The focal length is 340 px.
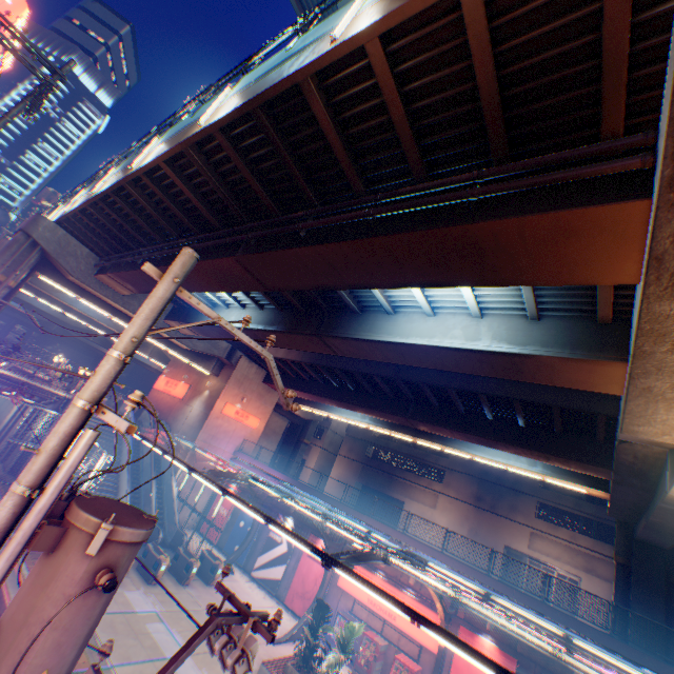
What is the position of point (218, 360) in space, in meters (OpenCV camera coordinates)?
(-11.22, 2.24, 31.92)

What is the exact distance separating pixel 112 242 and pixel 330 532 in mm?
22954

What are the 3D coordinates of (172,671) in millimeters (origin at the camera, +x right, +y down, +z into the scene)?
(-2015, 4089, 4121)

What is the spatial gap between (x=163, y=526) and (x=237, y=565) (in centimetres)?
615

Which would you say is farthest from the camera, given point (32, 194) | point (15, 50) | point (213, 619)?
point (32, 194)

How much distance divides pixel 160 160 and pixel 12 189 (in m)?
93.3

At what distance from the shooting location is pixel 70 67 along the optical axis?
10039 millimetres

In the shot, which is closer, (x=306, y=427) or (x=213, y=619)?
(x=213, y=619)

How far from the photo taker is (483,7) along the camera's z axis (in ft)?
17.0

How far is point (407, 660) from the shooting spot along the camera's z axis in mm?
16641

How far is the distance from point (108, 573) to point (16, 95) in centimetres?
11115

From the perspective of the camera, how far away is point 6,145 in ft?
237

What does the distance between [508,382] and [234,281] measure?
48.2 ft

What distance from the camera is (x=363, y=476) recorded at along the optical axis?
4616cm

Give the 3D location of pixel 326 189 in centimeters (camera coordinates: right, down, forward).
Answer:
(-30, -437, 995)

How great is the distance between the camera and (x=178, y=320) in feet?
82.2

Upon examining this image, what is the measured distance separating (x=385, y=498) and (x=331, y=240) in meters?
43.3

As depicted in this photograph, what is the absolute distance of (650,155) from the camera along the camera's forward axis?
17.0ft

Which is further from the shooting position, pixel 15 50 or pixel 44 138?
pixel 44 138

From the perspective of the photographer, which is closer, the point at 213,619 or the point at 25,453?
the point at 213,619

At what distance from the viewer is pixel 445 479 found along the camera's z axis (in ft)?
132

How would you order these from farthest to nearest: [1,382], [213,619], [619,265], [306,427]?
[306,427]
[1,382]
[619,265]
[213,619]

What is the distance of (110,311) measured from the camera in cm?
2484
